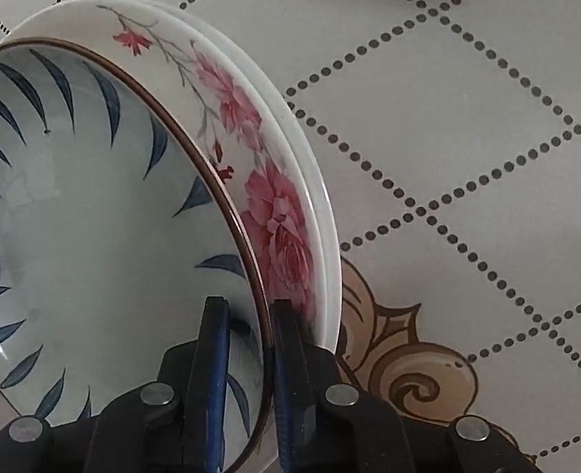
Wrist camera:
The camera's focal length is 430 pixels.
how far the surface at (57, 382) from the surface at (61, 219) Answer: around 7.7 cm
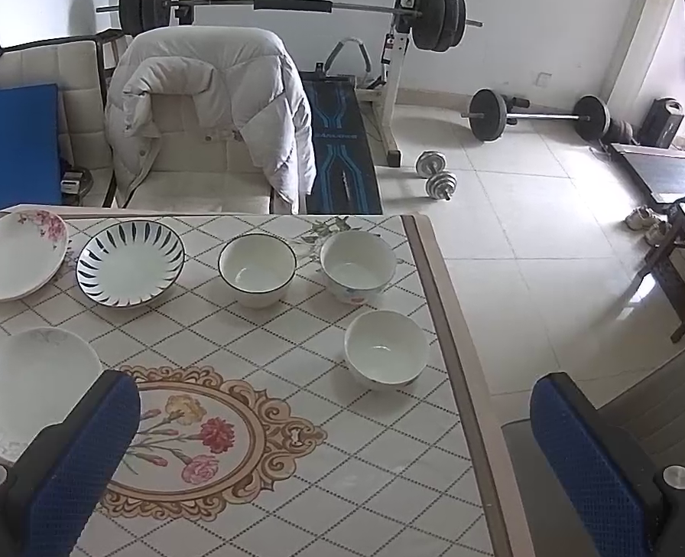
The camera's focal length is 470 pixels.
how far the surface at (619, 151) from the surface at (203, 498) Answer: around 278.6 cm
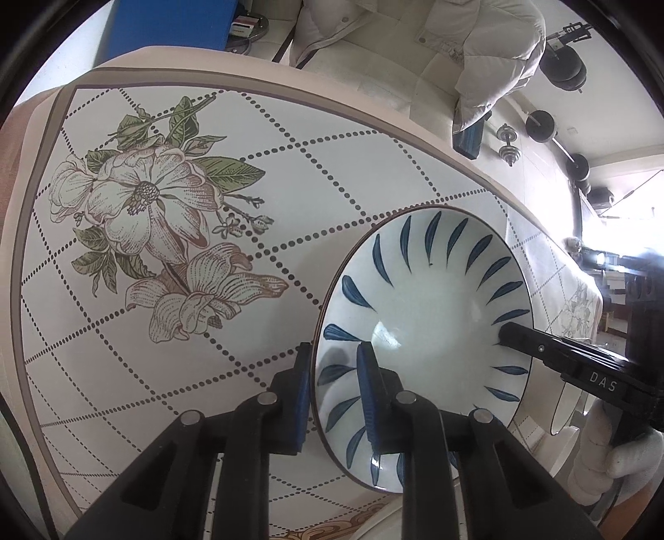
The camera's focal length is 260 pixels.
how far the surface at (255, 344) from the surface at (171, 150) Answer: around 12.2 cm
